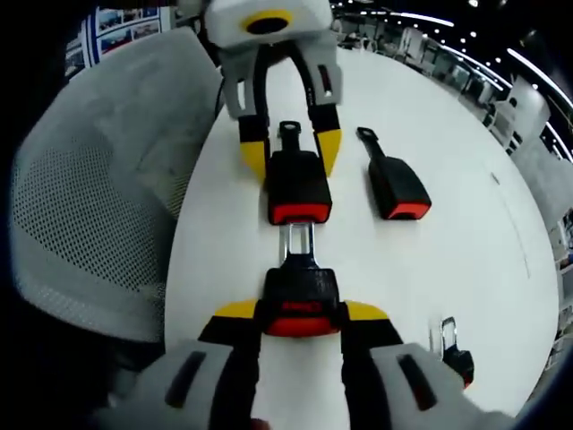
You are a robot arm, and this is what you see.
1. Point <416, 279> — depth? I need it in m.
Roughly 0.141 meters.
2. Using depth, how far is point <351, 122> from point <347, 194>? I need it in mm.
Roughly 152 millimeters.
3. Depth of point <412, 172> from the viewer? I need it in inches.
Roughly 6.7 inches.
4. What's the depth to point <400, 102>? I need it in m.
It's roughly 0.349 meters from the lens.
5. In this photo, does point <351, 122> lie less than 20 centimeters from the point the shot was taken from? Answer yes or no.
No.
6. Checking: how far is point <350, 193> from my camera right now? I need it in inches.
It's about 7.2 inches away.
